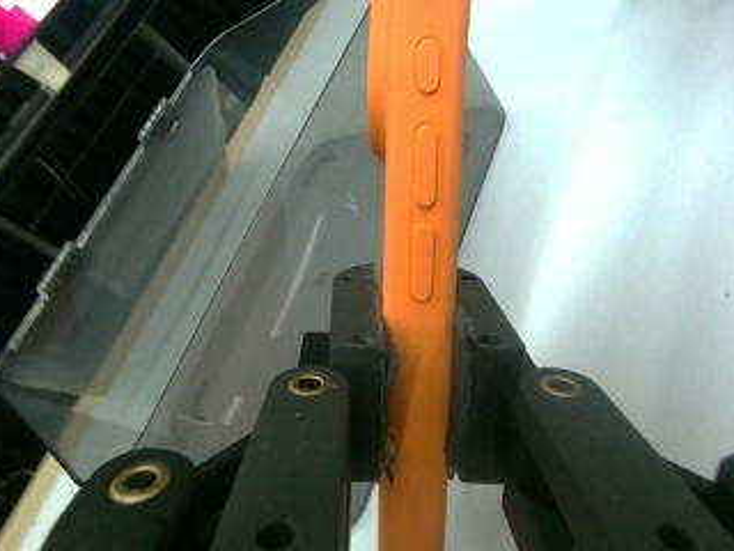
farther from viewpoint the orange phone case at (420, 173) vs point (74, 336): point (74, 336)
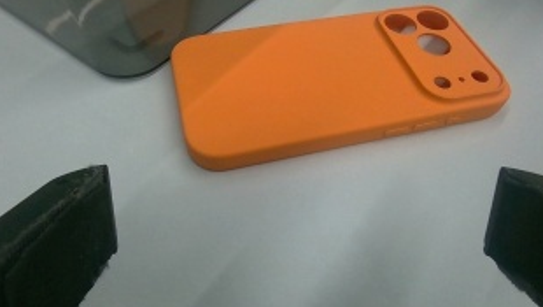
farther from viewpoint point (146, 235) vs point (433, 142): point (433, 142)
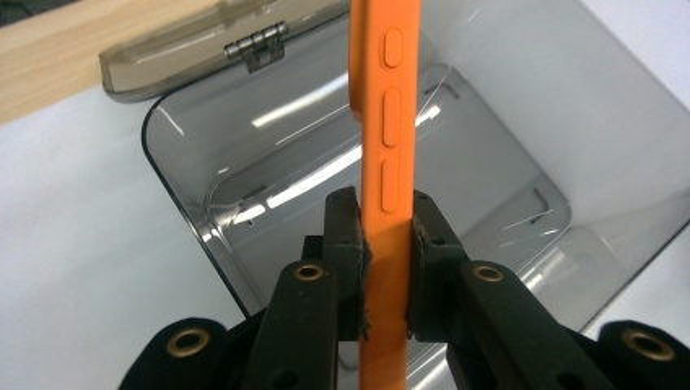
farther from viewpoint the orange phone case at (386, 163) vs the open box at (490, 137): the open box
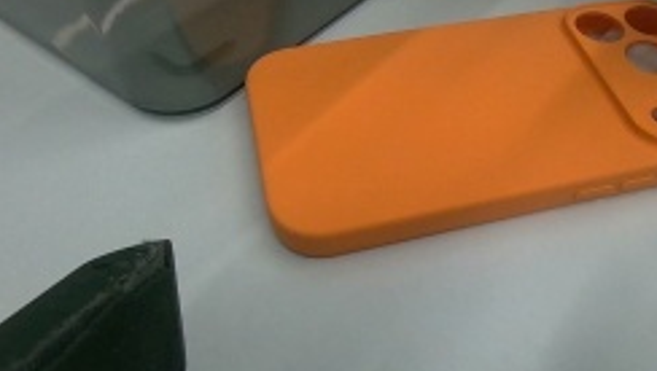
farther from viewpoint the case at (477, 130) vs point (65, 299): the case at (477, 130)
